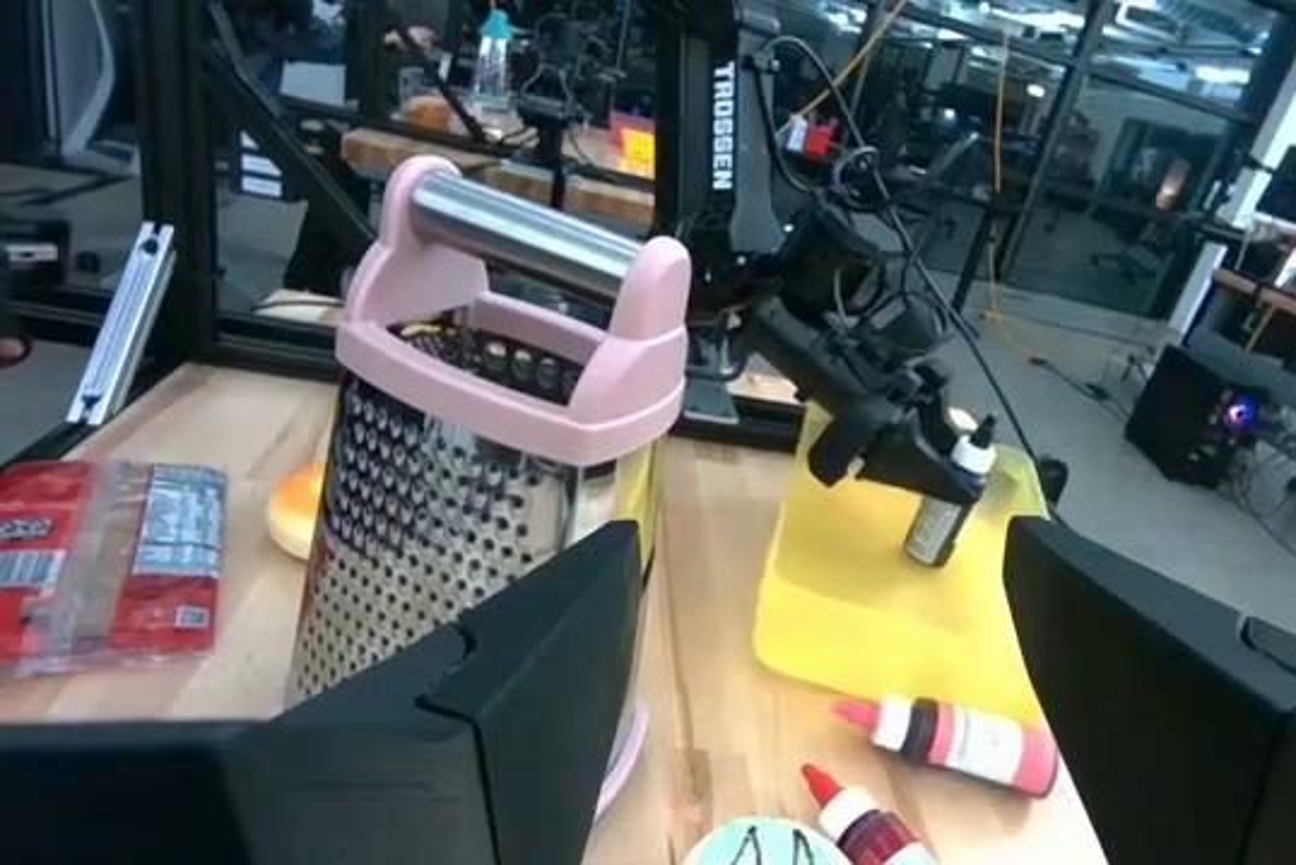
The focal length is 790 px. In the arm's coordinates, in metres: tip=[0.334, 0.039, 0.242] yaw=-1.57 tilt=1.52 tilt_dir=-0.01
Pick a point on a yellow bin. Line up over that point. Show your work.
Yellow bin: at (880, 625)
Going straight down, the gripper lands: below the image
Gap right in the image ≈ 0.091 m
Gap up in the image ≈ 0.253 m
Image right, in the arm's axes = (cos(yaw), sin(yaw)) = (cos(-1.57), sin(-1.57)) = (0.001, -1.000)
Image up, in the arm's axes = (-sin(yaw), cos(yaw)) = (1.000, 0.001)
Move = gap right · image right + gap up · image up = 0.091 · (0.001, -1.000) + 0.253 · (1.000, 0.001) = (0.253, -0.091) m
Goal = tip + move = (0.334, 0.039) + (0.253, -0.091) = (0.587, -0.052) m
Length of the move = √(0.253² + (-0.091)²) = 0.269 m
Lined up to begin with (within 0.02 m)? 0.269 ≥ 0.02, so no
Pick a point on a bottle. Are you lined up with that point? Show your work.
Bottle: at (950, 736)
Going straight down, the gripper lands: below the image
Gap right in the image ≈ 0.131 m
Gap up in the image ≈ 0.213 m
Image right, in the arm's axes = (cos(yaw), sin(yaw)) = (cos(-1.57), sin(-1.57)) = (0.001, -1.000)
Image up, in the arm's axes = (-sin(yaw), cos(yaw)) = (1.000, 0.001)
Move = gap right · image right + gap up · image up = 0.131 · (0.001, -1.000) + 0.213 · (1.000, 0.001) = (0.213, -0.131) m
Goal = tip + move = (0.334, 0.039) + (0.213, -0.131) = (0.547, -0.092) m
Length of the move = √(0.213² + (-0.131)²) = 0.250 m
Lined up (within 0.02 m)? 0.250 ≥ 0.02, so no
